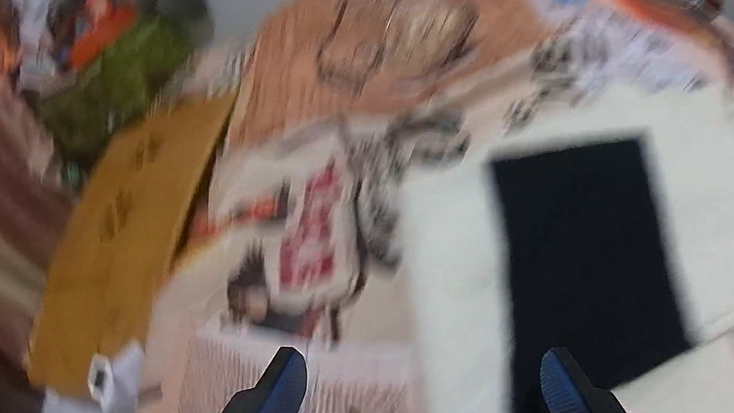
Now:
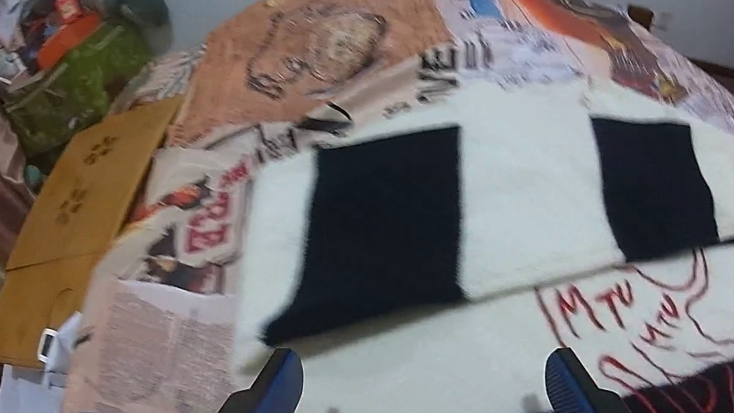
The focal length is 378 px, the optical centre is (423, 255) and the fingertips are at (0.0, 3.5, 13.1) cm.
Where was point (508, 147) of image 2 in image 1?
[689, 165]
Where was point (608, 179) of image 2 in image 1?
out of view
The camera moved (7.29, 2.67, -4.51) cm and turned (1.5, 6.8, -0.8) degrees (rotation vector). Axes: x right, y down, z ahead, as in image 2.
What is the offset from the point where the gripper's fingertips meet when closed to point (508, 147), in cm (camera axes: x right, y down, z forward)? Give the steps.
In image 1: (689, 165)
Lens distortion: too large to triangulate
Estimated depth ~ 24.2 cm
Right of the camera ~ 5.7 cm
Down from the camera ~ -7.2 cm
Offset = (right, down, depth) - fingertips = (5.7, -7.2, 24.2) - (0.0, 3.5, 13.1) = (5.7, -10.7, 11.1) cm
Between the fingers? no
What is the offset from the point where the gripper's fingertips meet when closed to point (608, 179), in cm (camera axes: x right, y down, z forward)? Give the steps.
In image 1: out of view, so can't triangulate
Estimated depth ~ 22.9 cm
Right of the camera ~ 12.4 cm
Down from the camera ~ -5.1 cm
Offset = (right, down, depth) - fingertips = (12.4, -5.1, 22.9) - (0.0, 3.5, 13.1) = (12.4, -8.6, 9.8) cm
Between the fingers? no
